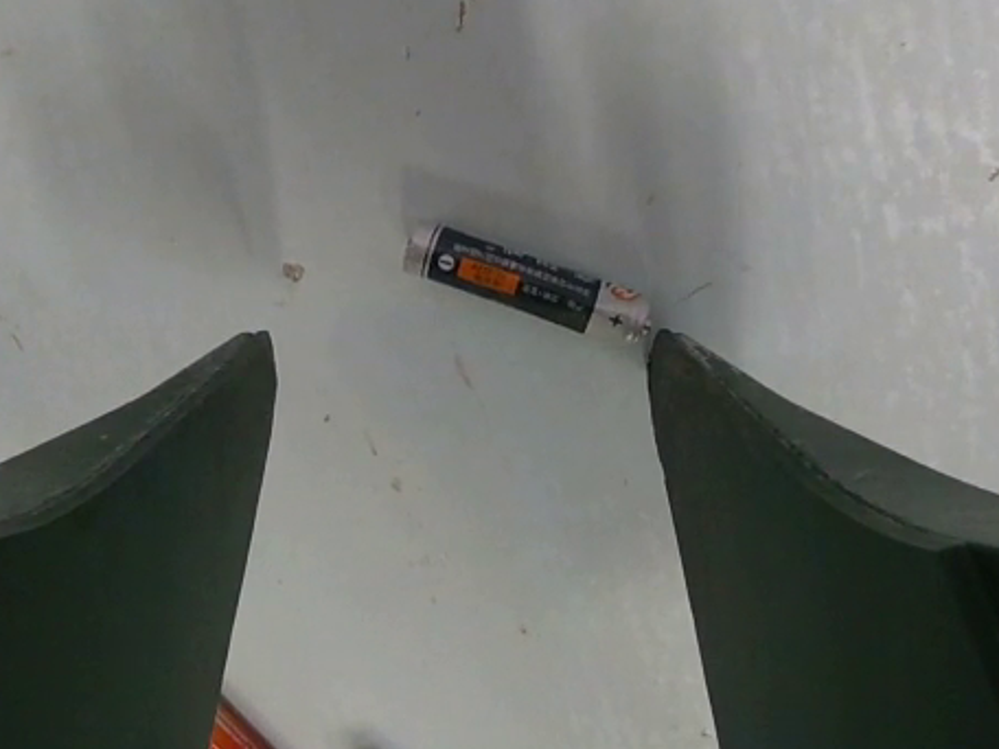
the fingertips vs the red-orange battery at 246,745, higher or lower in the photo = higher
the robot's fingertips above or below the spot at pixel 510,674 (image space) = above
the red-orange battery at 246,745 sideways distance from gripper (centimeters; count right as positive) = -5
